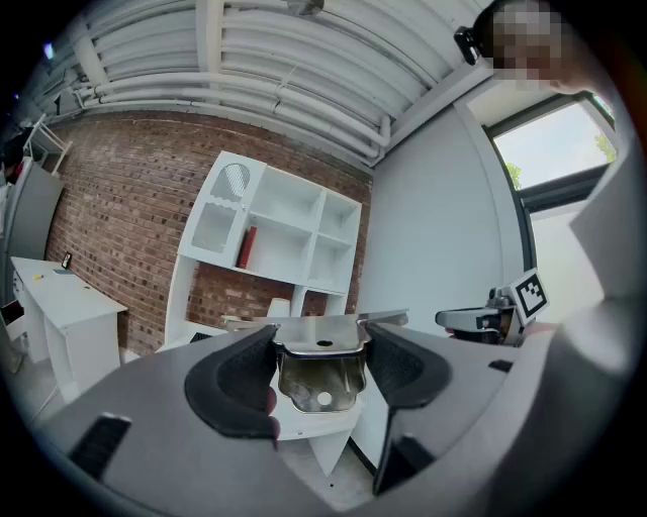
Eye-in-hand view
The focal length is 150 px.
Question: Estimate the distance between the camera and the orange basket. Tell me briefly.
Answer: I can't find the orange basket in this picture.

